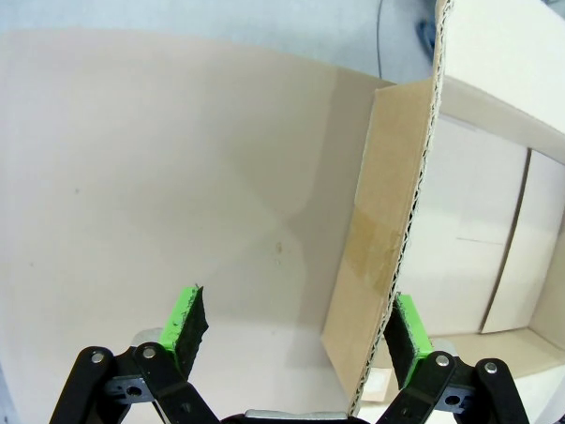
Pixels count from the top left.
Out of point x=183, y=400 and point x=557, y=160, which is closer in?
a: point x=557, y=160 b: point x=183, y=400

b

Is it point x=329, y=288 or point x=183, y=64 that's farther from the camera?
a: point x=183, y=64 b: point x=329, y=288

b

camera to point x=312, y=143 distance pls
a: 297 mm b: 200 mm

a

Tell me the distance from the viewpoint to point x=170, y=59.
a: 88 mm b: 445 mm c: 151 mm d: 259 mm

d

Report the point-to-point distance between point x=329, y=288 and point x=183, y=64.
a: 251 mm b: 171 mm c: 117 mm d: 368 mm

a

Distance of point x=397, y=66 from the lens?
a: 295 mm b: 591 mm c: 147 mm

a

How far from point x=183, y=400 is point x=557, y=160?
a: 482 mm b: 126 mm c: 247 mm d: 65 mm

a

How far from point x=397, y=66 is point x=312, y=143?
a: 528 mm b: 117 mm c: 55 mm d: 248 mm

b

